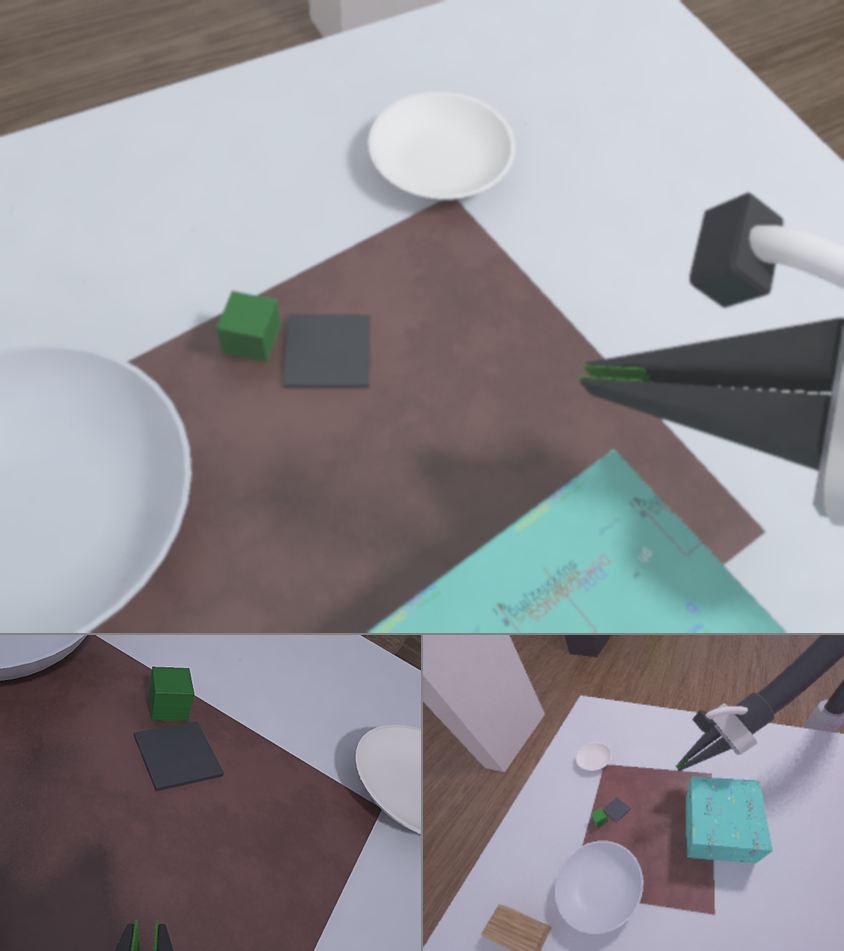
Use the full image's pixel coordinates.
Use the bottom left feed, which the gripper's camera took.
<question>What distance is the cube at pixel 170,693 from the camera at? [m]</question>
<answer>0.286 metres</answer>
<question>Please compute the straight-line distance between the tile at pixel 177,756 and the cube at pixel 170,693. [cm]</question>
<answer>4.7 centimetres</answer>
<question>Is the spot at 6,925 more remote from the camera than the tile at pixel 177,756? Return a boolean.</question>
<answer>false</answer>
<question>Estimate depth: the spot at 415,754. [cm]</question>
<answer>34.0 centimetres</answer>
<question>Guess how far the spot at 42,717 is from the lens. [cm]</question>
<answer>28.5 centimetres</answer>
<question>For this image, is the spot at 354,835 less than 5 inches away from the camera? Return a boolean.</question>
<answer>false</answer>
